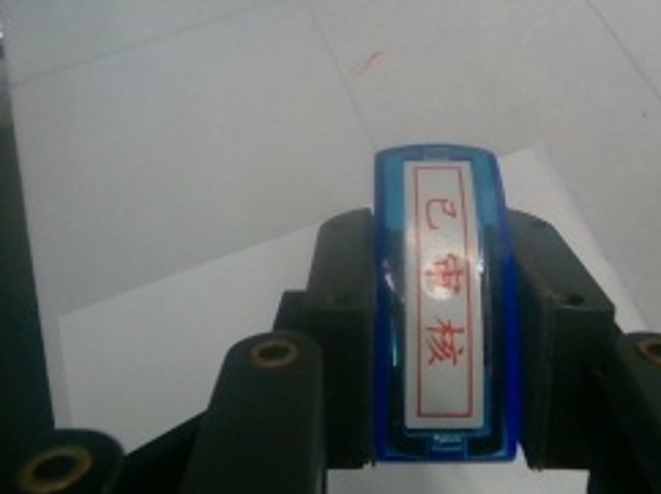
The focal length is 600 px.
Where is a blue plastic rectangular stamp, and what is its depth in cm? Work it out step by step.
Pixel: (446, 309)
Edge pixels: (446, 146), (446, 459)
Apparent size = 459 - 146 = 313 px
Actual size ~ 4.6 cm
Distance = focal length * actual size / apparent size = 600 * 4.6 / 313 = 8.8 cm
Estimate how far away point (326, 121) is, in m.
0.192
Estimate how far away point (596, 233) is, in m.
0.172
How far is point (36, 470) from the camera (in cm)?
5.5
